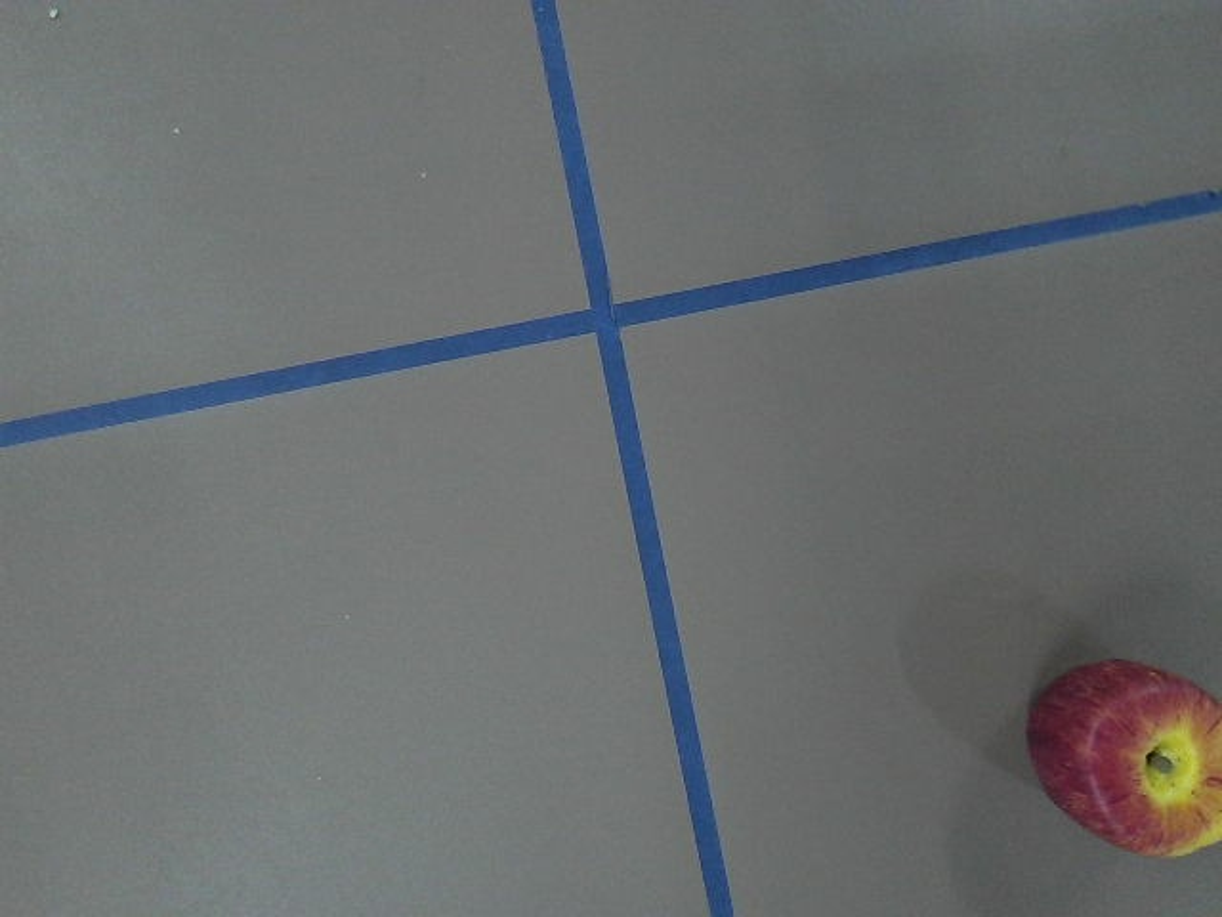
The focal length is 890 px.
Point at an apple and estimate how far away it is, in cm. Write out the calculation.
Position in the image: (1121, 734)
Edges: (1124, 661), (1124, 847)
Size in pixels = 847 - 661 = 186 px
True size ≈ 6.8 cm
Depth = focal length · true size / size in pixels = 890 · 6.8 / 186 = 32.5 cm
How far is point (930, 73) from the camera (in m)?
0.374
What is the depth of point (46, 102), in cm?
36.8
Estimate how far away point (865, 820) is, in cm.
37.7
